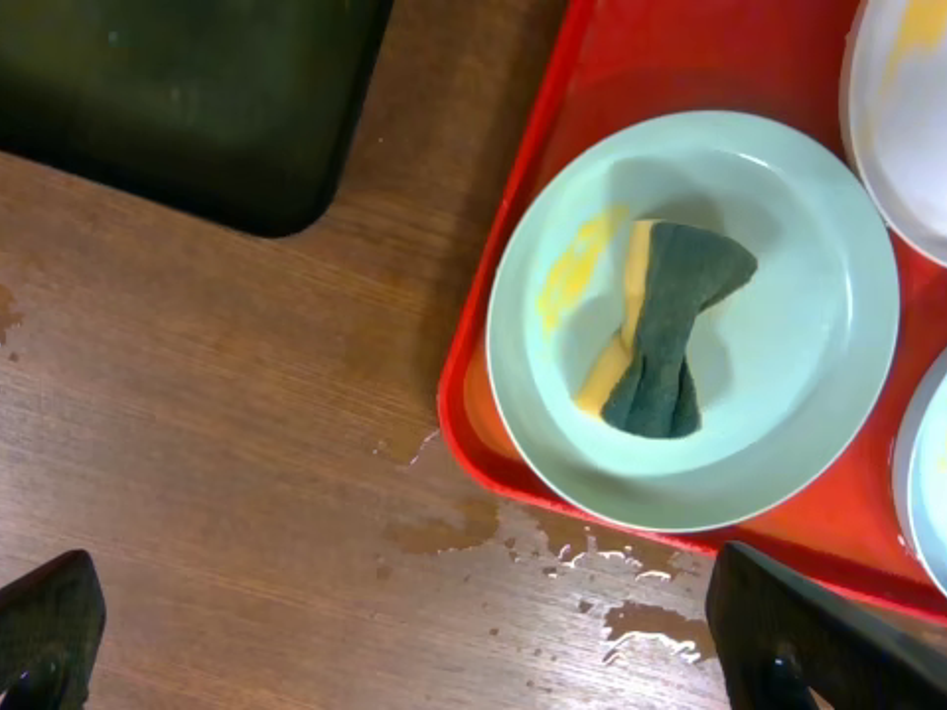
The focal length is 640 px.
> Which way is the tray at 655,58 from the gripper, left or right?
right
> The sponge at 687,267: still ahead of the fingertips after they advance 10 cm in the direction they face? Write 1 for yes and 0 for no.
1
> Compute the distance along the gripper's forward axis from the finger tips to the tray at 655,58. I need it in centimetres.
24.1
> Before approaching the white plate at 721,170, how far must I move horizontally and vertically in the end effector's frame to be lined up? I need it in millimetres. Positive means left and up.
[-140, 21]
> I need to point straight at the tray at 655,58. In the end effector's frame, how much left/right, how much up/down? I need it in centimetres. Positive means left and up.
[-10.9, 6.7]
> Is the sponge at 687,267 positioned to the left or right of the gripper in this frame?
right
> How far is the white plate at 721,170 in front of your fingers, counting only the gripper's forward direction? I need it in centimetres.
22.4
